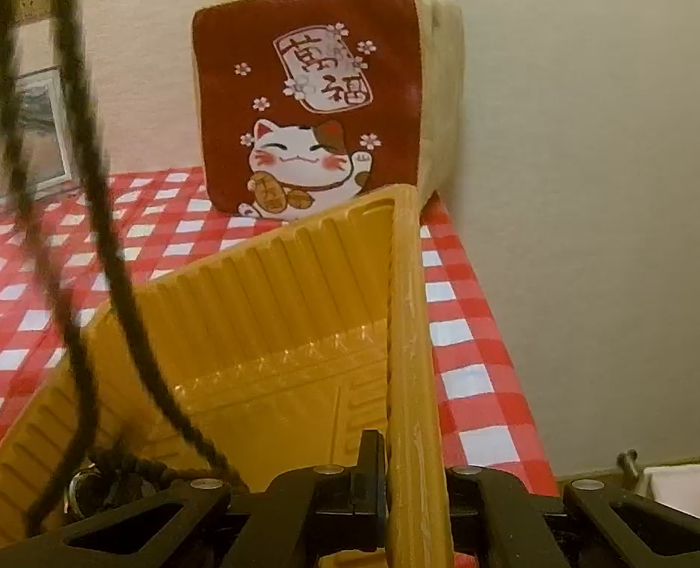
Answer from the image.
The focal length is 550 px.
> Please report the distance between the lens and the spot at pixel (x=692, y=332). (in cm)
89.5 centimeters
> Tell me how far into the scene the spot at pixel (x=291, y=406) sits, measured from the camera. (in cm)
24.4 centimeters
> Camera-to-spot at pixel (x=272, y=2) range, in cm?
45.1 centimeters
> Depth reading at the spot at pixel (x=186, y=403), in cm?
28.8 centimeters
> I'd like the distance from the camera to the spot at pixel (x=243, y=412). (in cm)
25.4 centimeters
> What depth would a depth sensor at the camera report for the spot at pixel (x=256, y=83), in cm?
50.0 centimeters
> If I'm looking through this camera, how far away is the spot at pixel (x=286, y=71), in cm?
48.5 centimeters
